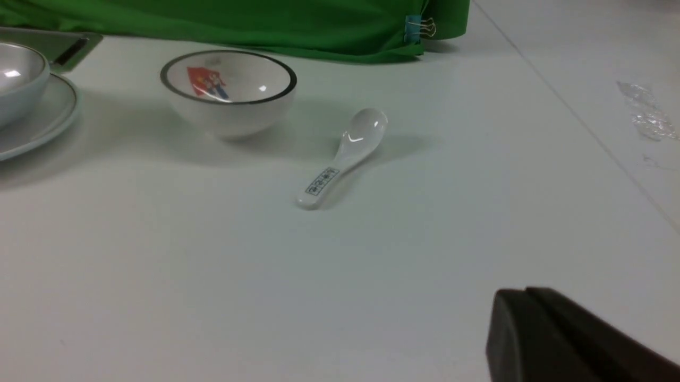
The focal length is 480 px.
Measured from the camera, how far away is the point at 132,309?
0.904 ft

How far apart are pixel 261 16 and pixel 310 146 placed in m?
0.245

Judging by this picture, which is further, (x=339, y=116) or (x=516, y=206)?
(x=339, y=116)

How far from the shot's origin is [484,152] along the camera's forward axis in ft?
1.512

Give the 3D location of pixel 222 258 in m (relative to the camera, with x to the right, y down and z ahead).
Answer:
(-0.083, 0.038, 0.315)

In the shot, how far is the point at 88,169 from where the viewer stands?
1.232 ft

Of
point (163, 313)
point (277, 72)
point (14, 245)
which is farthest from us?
point (277, 72)

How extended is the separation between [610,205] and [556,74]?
11.79 inches

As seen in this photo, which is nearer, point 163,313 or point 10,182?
point 163,313

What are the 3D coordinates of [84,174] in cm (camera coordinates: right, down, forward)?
(-20.3, -1.9, 37.0)

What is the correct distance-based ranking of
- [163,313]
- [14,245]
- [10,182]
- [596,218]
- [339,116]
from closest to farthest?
[163,313]
[14,245]
[10,182]
[596,218]
[339,116]

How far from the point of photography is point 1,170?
0.363 meters

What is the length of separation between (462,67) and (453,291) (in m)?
0.407

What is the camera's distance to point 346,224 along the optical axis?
355 mm

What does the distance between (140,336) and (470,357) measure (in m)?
0.182

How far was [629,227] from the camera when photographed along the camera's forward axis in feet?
1.270

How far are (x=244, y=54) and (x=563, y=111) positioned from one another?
1.178 ft

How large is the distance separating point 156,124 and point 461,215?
0.920 ft

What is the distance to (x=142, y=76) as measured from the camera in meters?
0.514

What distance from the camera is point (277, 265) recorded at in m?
0.314

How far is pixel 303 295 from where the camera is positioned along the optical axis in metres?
0.296

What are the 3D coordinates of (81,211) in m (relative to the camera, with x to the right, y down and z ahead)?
(-0.186, 0.008, 0.336)

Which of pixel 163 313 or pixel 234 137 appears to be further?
pixel 234 137
